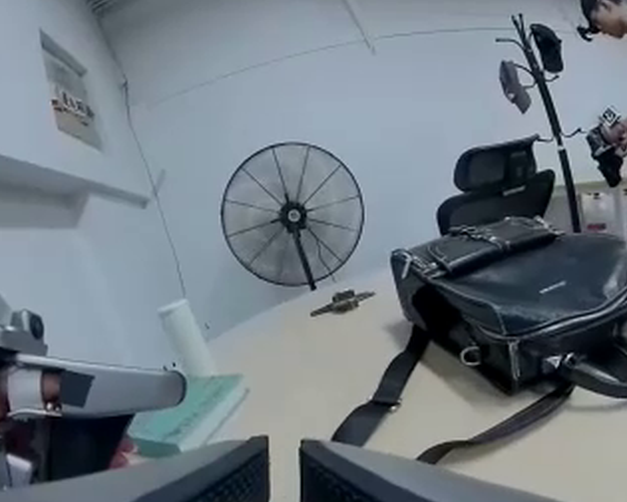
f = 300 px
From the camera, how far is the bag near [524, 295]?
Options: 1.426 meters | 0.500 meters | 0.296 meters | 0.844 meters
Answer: 0.296 meters
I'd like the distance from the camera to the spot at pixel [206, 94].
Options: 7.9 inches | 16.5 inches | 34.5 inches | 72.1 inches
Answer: 72.1 inches
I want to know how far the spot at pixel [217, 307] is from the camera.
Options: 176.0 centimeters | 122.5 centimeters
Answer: 176.0 centimeters
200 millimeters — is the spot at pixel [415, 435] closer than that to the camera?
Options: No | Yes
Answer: No
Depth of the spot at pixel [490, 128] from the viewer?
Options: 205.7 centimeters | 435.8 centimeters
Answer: 205.7 centimeters
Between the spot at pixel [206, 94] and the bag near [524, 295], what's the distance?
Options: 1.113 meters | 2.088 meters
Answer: 2.088 meters
